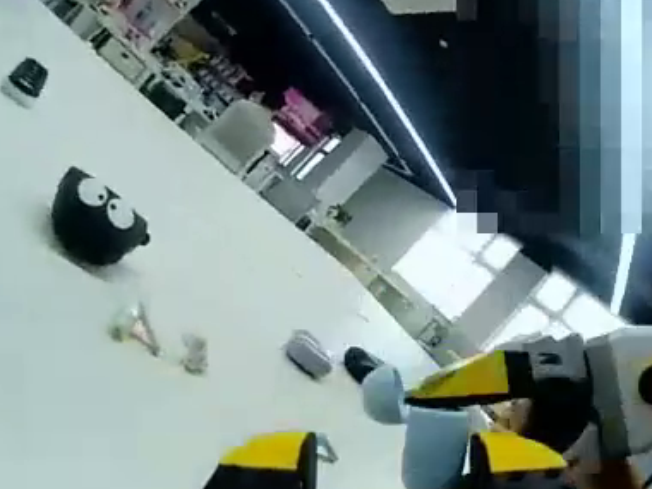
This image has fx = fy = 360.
### Camera-to-spot at pixel (548, 381) range?
A) 145 millimetres B) 87 millimetres C) 52 millimetres
A

### Range to the spot at pixel (297, 316)?
A) 719 millimetres B) 1137 millimetres C) 454 millimetres
C

### Checking: how far is the spot at pixel (400, 359) from my camera right now?
A) 1557 millimetres B) 726 millimetres
B

### Work out how far the spot at pixel (553, 64) is from the camera's viewpoint.
A) 3195 millimetres B) 1902 millimetres
B

### What distance is the spot at pixel (645, 335) from the camera at?
A) 133 millimetres B) 27 millimetres C) 46 millimetres D) 78 millimetres
A

### Looking at this photo, is the spot at pixel (98, 215) farther from the camera than the spot at pixel (395, 481)?
A) Yes B) No
B

